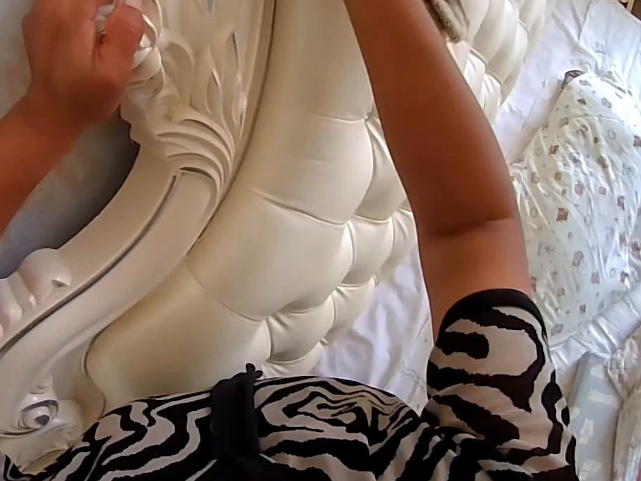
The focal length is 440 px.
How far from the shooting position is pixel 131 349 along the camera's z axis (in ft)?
1.38

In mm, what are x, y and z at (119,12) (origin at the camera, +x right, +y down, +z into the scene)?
(-109, -130, 204)

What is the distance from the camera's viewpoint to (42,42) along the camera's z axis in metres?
0.20

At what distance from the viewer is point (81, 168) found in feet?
1.20

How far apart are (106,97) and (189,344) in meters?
0.30

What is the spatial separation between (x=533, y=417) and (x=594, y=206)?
2.796ft

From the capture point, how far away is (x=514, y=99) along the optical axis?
3.640 feet

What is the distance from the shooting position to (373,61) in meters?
0.29

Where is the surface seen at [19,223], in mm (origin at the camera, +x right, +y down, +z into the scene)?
(-279, -9, 341)

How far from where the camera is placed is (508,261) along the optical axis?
285 mm

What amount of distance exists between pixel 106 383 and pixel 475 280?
1.276ft

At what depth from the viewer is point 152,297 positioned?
41.2 cm

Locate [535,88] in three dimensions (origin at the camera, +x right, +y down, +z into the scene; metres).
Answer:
(0.659, -0.402, 1.120)

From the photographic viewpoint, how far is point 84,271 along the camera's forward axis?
13.25 inches

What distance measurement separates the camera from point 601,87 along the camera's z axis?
95.2 cm
